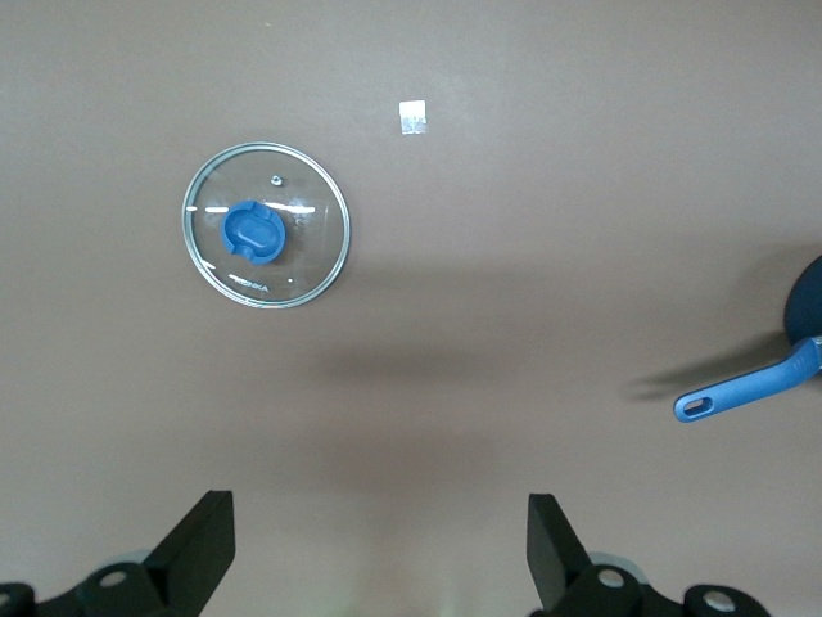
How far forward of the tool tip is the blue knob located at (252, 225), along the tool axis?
12.4 inches
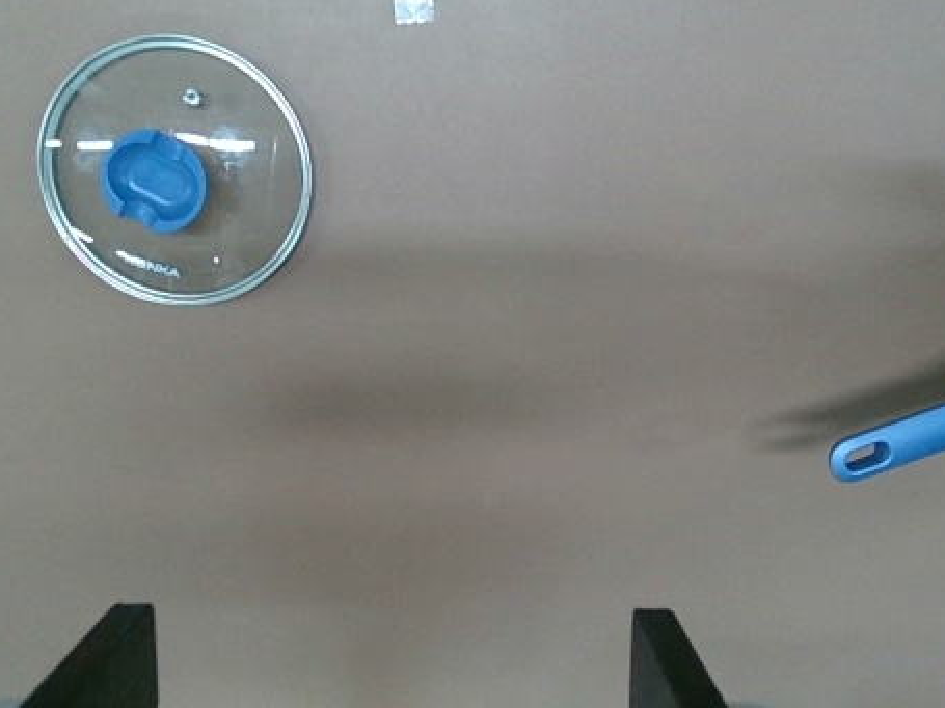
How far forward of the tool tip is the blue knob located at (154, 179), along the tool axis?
12.2 inches
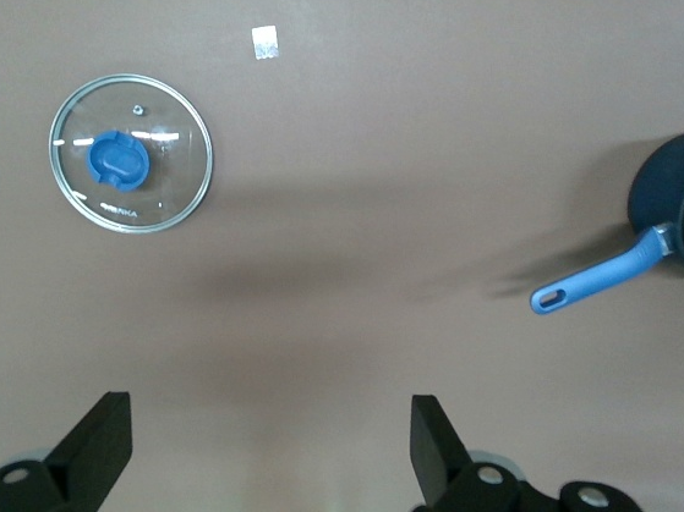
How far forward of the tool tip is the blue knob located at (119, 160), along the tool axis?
12.1 inches
